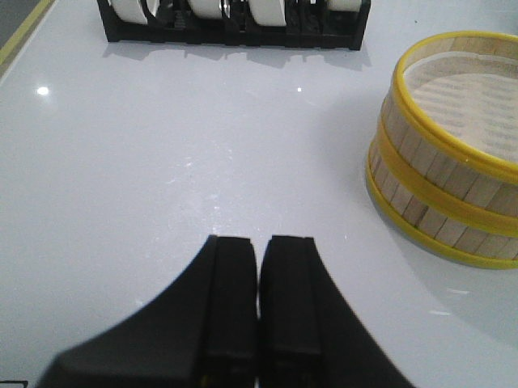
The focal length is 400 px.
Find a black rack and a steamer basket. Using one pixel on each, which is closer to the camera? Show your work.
Black rack: at (313, 26), depth ~ 64.0 cm
Steamer basket: at (443, 158), depth ~ 32.9 cm
Comparison: 32.9 < 64.0
Closer to the camera: steamer basket
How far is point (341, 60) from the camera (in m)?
0.619
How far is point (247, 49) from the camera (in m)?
0.630
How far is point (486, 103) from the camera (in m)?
0.409
